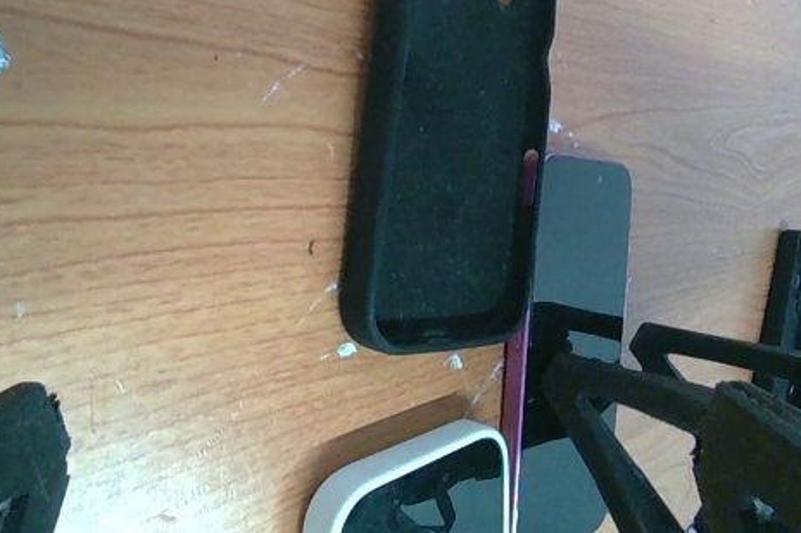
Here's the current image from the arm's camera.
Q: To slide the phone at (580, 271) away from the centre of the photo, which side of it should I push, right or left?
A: left
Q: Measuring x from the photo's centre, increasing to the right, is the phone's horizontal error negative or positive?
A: positive
